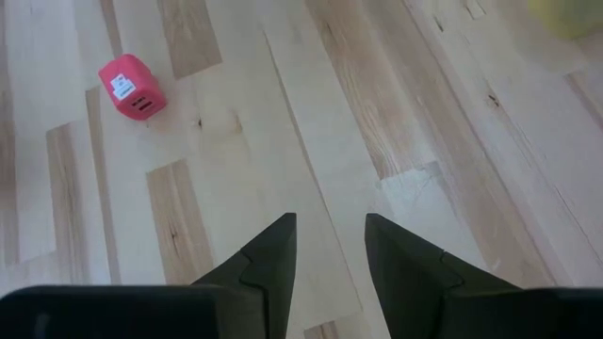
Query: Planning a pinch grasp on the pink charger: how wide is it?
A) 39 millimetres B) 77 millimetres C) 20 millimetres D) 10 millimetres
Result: A) 39 millimetres
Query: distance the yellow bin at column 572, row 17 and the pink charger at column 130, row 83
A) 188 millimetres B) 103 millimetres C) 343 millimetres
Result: C) 343 millimetres
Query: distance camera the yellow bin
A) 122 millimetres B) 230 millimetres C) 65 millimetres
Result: B) 230 millimetres
